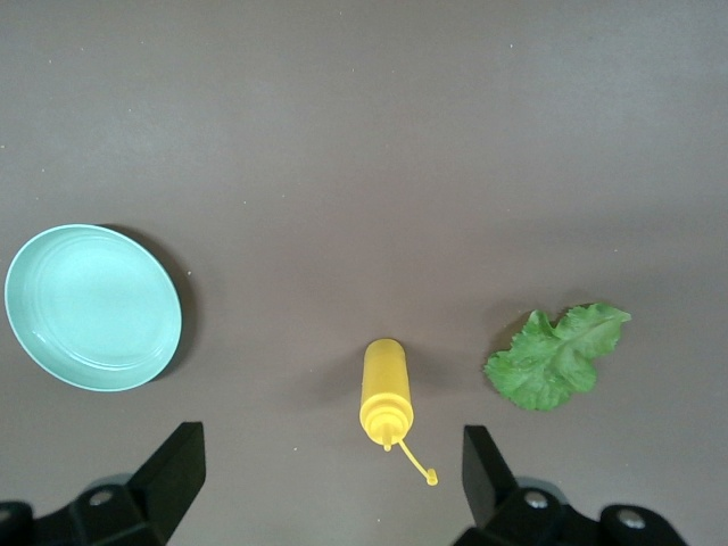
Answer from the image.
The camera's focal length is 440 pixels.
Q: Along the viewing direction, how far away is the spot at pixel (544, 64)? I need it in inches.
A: The camera is 17.1 in from the spot at pixel (544, 64).
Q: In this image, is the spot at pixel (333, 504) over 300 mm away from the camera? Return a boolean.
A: True
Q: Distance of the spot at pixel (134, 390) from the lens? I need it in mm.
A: The spot at pixel (134, 390) sits about 541 mm away.
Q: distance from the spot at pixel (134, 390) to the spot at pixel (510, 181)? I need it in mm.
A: About 507 mm, straight-line.
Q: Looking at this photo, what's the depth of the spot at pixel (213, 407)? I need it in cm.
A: Close to 54.4 cm.
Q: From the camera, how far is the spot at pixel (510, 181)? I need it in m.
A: The depth is 0.465 m.
